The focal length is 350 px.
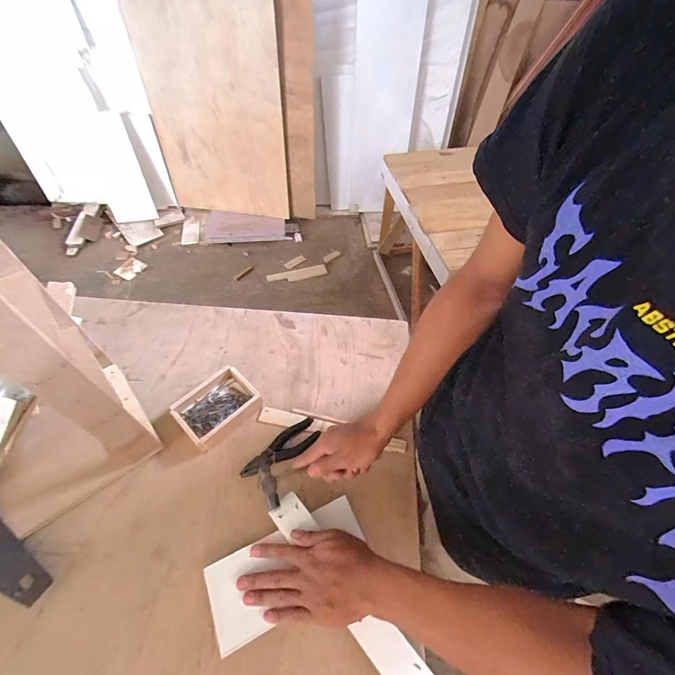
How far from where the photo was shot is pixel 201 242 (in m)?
2.052

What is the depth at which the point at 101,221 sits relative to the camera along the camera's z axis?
222.1cm

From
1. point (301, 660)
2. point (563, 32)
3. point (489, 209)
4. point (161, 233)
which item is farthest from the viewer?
point (161, 233)

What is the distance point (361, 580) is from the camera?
423 mm

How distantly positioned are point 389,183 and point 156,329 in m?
1.149

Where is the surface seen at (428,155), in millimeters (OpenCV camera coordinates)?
(381, -763, 1459)

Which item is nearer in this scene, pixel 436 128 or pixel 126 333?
pixel 126 333

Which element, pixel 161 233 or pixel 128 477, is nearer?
pixel 128 477

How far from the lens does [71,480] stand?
56.1 cm

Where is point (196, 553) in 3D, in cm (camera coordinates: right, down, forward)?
(-20.9, 32.1, 51.5)

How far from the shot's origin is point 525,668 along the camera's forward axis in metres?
0.270

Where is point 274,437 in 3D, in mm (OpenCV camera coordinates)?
(-111, 177, 615)

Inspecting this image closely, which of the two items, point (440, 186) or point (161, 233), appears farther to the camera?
point (161, 233)

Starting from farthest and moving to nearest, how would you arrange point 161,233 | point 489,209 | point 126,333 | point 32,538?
1. point 161,233
2. point 489,209
3. point 126,333
4. point 32,538

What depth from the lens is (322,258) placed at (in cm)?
203.9

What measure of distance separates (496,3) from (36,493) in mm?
2261

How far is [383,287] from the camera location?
1.935 meters

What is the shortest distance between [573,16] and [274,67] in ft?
4.500

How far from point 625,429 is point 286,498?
0.445 metres

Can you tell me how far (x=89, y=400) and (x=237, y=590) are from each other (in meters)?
0.323

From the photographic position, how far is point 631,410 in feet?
0.704

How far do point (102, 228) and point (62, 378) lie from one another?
7.224 feet

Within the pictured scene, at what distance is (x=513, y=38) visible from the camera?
1602 millimetres
